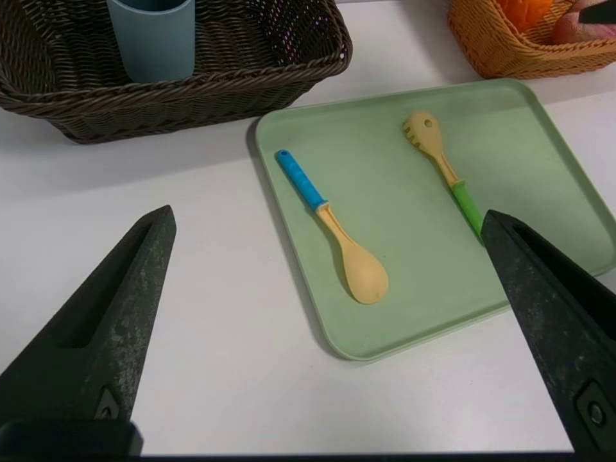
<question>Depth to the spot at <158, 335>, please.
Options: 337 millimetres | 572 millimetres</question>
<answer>337 millimetres</answer>
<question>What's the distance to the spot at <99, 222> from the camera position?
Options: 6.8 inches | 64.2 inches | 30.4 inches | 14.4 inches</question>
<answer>14.4 inches</answer>
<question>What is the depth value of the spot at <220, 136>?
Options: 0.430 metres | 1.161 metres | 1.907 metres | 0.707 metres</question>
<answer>0.430 metres</answer>
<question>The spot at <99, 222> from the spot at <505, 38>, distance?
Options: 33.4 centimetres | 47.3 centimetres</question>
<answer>47.3 centimetres</answer>
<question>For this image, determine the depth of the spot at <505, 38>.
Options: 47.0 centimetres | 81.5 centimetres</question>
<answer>47.0 centimetres</answer>
